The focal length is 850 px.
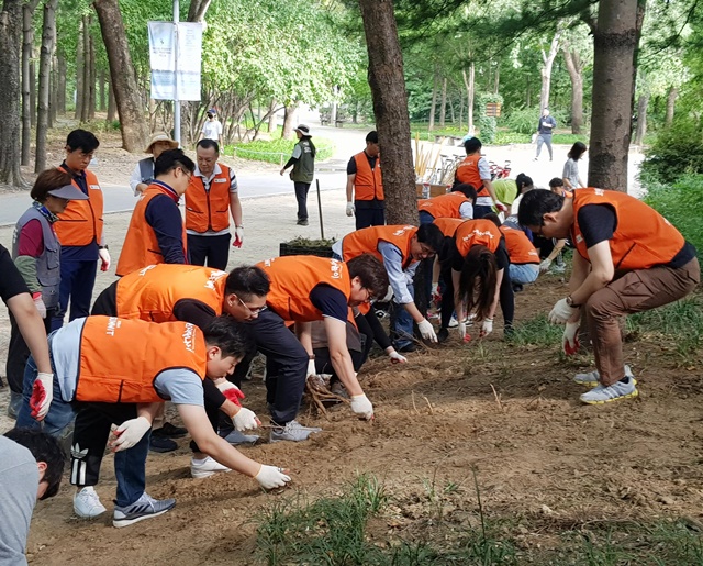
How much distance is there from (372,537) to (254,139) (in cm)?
3172

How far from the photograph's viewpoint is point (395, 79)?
25.4ft

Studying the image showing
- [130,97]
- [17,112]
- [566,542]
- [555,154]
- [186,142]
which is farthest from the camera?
[555,154]

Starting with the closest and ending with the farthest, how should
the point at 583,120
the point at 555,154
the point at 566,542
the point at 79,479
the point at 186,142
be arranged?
the point at 566,542, the point at 79,479, the point at 186,142, the point at 555,154, the point at 583,120

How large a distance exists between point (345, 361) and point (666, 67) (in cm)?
2863

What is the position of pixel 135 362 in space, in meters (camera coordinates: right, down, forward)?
(-0.96, 0.35, 3.78)

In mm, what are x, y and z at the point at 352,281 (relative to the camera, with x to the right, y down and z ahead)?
(3, -7, 5098)

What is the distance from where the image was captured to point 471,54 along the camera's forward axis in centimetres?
979

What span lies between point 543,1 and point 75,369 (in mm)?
6533

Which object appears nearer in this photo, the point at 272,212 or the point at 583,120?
the point at 272,212

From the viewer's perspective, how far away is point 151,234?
5715mm

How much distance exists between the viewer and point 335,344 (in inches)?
193

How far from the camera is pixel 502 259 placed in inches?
288

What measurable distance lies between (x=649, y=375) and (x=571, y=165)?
28.6ft

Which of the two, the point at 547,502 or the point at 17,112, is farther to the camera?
the point at 17,112

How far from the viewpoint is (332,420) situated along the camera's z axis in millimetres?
5570

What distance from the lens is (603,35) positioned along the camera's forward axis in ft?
19.2

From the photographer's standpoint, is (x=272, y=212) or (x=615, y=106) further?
(x=272, y=212)

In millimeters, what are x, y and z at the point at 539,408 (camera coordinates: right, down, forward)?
(1092, 726, 4949)

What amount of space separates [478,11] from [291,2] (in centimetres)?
2132

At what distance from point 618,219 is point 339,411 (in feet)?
7.34

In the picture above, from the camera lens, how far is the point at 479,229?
7.23m

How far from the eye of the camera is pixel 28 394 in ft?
13.9
